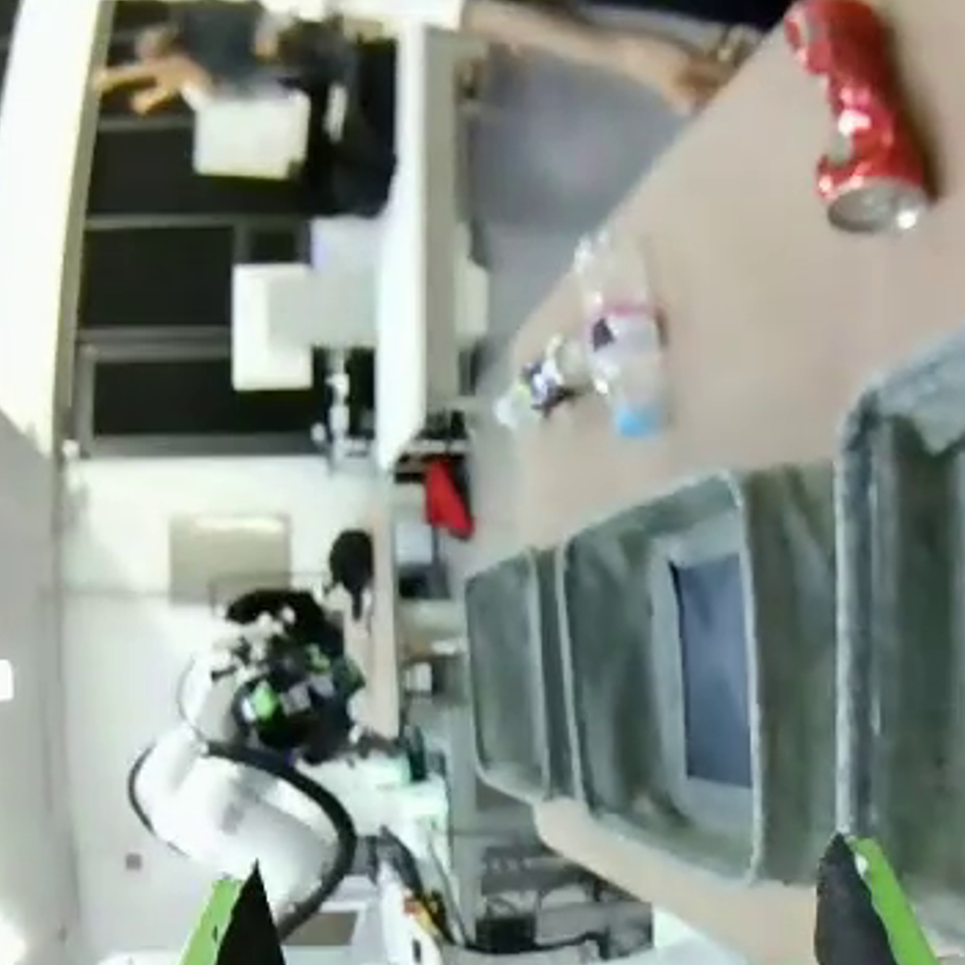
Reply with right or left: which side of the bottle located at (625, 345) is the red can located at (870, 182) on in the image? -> Right.
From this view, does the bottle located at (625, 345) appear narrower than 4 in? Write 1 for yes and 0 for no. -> 1
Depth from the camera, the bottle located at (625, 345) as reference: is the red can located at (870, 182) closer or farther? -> Closer.
